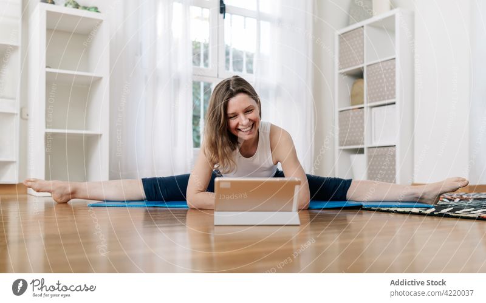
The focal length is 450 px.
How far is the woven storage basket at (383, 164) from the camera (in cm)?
315.0
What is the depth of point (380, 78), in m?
3.199
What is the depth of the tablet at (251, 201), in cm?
109.2
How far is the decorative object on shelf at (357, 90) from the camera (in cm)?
344.9
